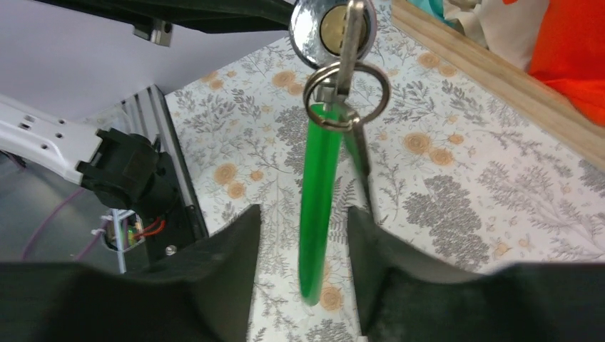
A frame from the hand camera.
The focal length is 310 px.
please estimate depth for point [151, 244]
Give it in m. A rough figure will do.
0.45 m
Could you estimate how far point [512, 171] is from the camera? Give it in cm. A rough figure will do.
41 cm
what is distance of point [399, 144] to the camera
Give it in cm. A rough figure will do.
46 cm
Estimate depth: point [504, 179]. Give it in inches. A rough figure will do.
16 in
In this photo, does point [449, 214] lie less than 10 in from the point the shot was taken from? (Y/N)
N
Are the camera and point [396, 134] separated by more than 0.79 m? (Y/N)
N
